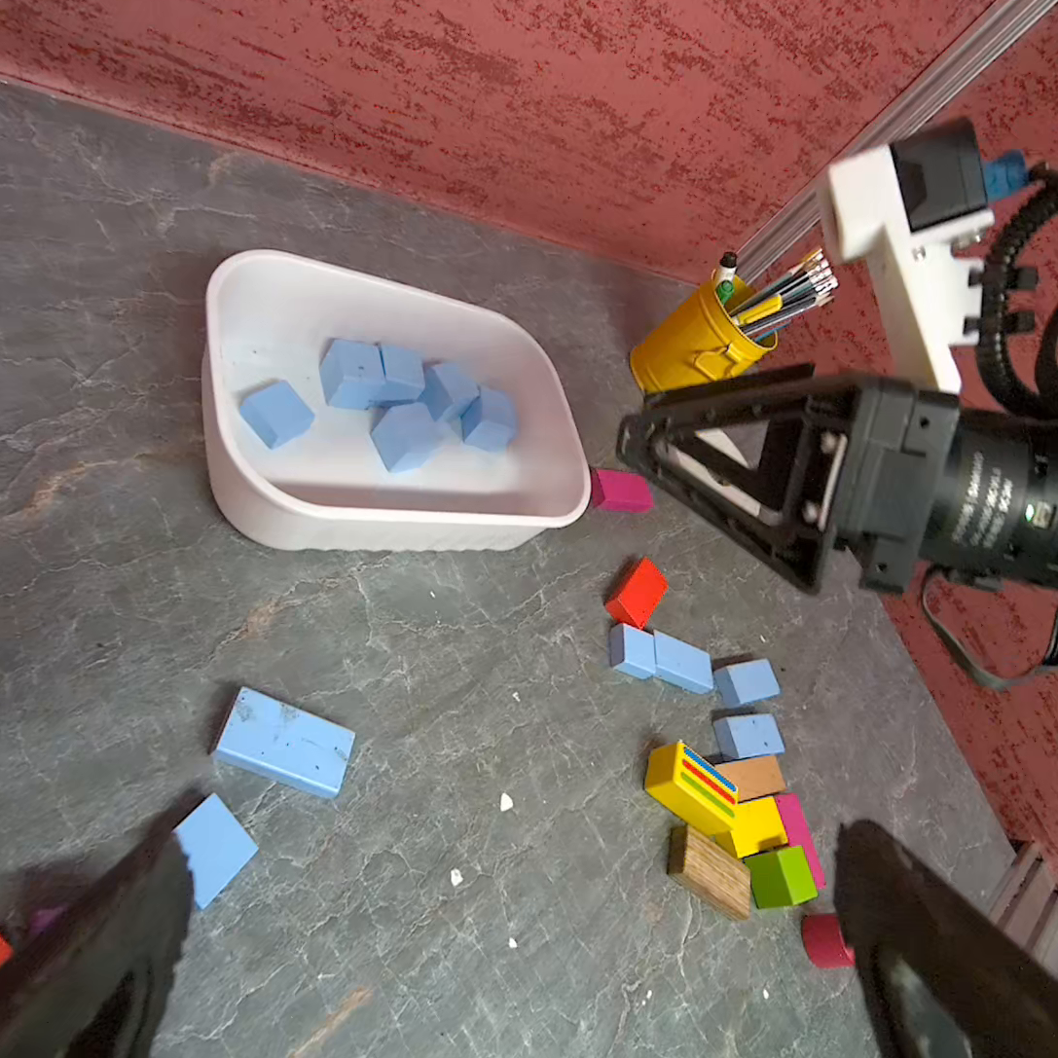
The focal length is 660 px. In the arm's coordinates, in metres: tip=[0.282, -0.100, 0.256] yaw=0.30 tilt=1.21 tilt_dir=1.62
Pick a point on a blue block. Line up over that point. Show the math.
Blue block: at (297, 748)
Going straight down, the gripper lands at: (164, 969)
Offset right in the picture ≈ 0.031 m
Offset up in the picture ≈ 0.081 m
Picture right, in the arm's axes = (cos(yaw), sin(yaw)) = (cos(0.30), sin(0.30)) = (0.955, 0.296)
Picture up, in the arm's axes = (-sin(yaw), cos(yaw)) = (-0.296, 0.955)
Move = offset right × picture right + offset up × picture up = 0.031 × (0.955, 0.296) + 0.081 × (-0.296, 0.955) = (0.006, 0.087) m
Target = tip + move = (0.282, -0.100) + (0.006, 0.087) = (0.288, -0.013) m
Length of the move = √(0.006² + 0.087²) = 0.087 m
Already lined up (within 0.02 m)? 0.087 ≥ 0.02, so no
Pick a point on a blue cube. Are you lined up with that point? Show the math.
Blue cube: at (355, 363)
Going straight down, the gripper lands at: (164, 969)
Offset right in the picture ≈ 0.016 m
Offset up in the picture ≈ 0.300 m
Picture right, in the arm's axes = (cos(yaw), sin(yaw)) = (cos(0.30), sin(0.30)) = (0.955, 0.296)
Picture up, in the arm's axes = (-sin(yaw), cos(yaw)) = (-0.296, 0.955)
Move = offset right × picture right + offset up × picture up = 0.016 × (0.955, 0.296) + 0.300 × (-0.296, 0.955) = (-0.074, 0.291) m
Target = tip + move = (0.282, -0.100) + (-0.074, 0.291) = (0.208, 0.191) m
Length of the move = √((-0.074)² + 0.291²) = 0.300 m
Lined up (within 0.02 m)? 0.300 ≥ 0.02, so no
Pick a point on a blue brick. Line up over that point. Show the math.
Blue brick: at (277, 412)
Going straight down, the gripper lands at: (164, 969)
Offset right in the picture ≈ -0.018 m (as if seen from straight overhead; perspective puts the point's pixel right of the landing spot)
Offset up in the picture ≈ 0.252 m
Picture right, in the arm's axes = (cos(yaw), sin(yaw)) = (cos(0.30), sin(0.30)) = (0.955, 0.296)
Picture up, in the arm's axes = (-sin(yaw), cos(yaw)) = (-0.296, 0.955)
Move = offset right × picture right + offset up × picture up = -0.018 × (0.955, 0.296) + 0.252 × (-0.296, 0.955) = (-0.092, 0.235) m
Target = tip + move = (0.282, -0.100) + (-0.092, 0.235) = (0.190, 0.135) m
Length of the move = √((-0.092)² + 0.235²) = 0.252 m
Already lined up (within 0.02 m)? 0.252 ≥ 0.02, so no
